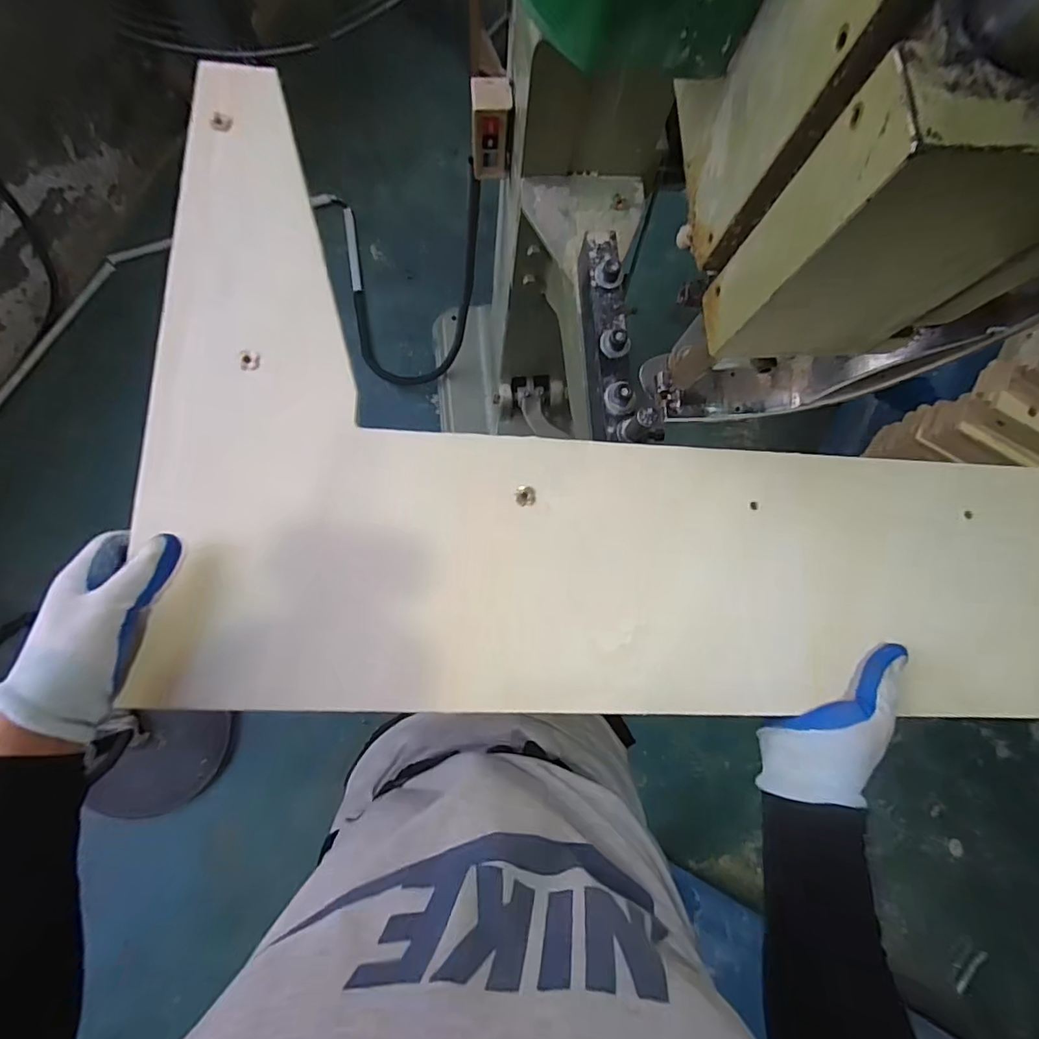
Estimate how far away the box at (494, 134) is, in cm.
66.8
